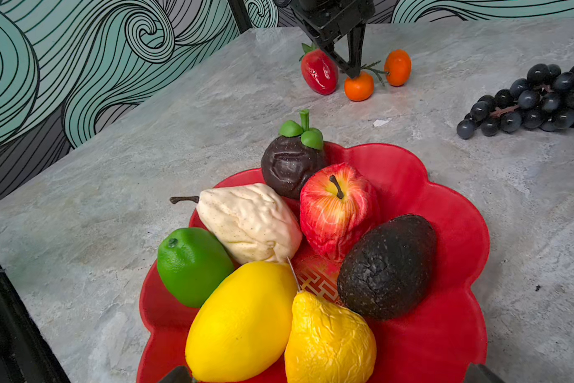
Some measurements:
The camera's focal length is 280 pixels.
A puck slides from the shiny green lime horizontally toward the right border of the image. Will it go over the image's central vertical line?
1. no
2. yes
2
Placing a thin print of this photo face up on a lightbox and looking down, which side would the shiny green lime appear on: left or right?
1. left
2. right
1
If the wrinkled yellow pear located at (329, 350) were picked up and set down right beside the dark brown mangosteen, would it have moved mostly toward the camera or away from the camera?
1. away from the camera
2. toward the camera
1
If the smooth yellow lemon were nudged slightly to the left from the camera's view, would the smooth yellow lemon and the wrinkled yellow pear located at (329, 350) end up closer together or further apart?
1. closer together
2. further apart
2
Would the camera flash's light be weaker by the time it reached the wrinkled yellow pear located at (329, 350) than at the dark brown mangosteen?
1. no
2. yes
1
